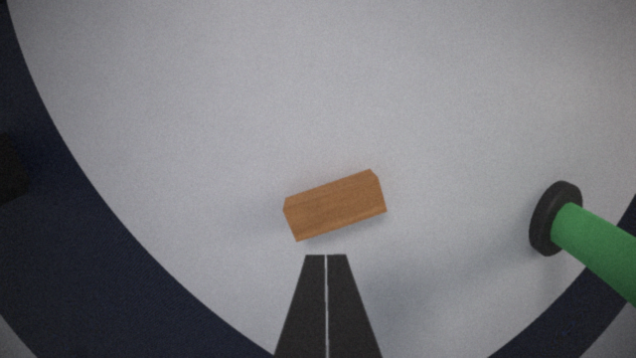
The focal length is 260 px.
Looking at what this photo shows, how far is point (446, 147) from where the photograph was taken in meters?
0.197

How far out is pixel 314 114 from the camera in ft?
0.614

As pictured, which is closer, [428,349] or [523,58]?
[523,58]

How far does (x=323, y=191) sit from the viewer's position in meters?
0.187

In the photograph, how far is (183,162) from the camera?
193 millimetres

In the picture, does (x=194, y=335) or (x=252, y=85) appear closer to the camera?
(x=252, y=85)

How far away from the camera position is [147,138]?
0.186 meters

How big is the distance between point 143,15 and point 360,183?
0.223 meters

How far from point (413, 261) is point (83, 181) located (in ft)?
4.165

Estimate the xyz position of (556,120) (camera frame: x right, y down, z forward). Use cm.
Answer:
(24.9, -6.1, 19.2)

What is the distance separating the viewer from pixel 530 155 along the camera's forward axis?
202mm

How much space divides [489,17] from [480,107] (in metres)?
0.085

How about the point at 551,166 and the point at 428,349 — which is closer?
the point at 551,166

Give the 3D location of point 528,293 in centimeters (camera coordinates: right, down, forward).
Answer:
(28.8, 15.7, 25.7)

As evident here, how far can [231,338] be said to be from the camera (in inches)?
42.52

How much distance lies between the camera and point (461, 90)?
7.26 inches

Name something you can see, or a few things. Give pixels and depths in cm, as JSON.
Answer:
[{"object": "block", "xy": [334, 205], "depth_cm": 18.0}]

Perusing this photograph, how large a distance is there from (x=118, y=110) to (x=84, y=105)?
0.157 feet
